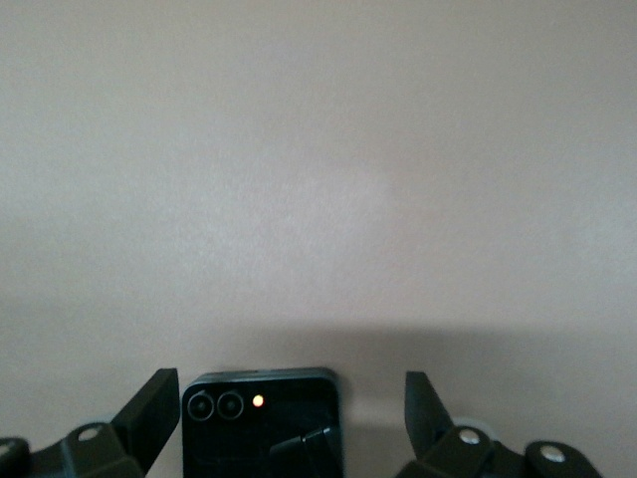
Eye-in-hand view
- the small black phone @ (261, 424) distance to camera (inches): 6.7
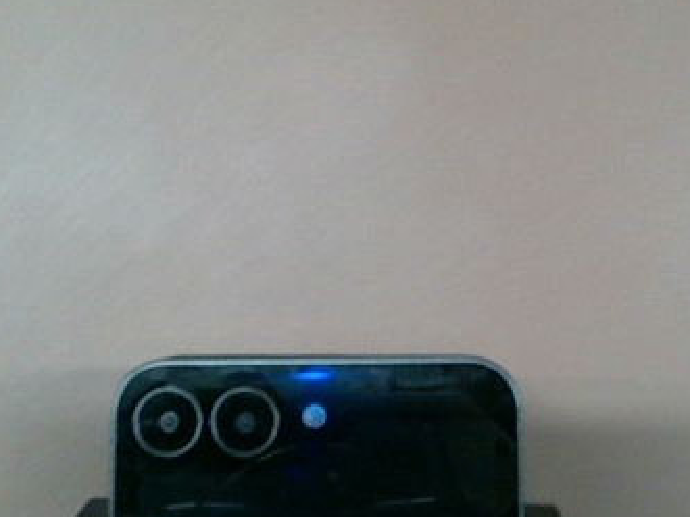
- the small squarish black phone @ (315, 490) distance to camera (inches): 5.8
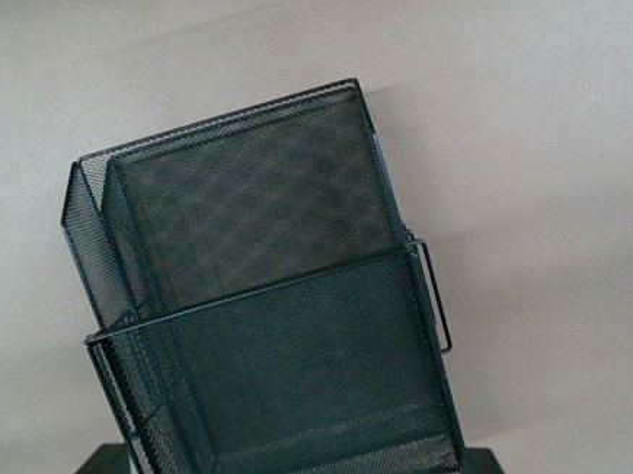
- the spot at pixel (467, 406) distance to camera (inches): 22.3
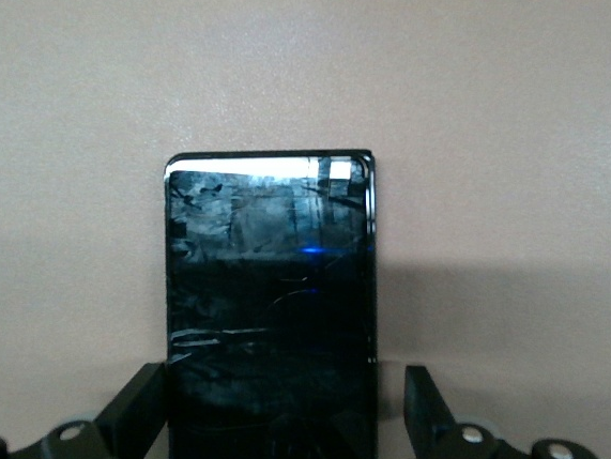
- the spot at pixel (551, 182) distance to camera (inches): 5.7
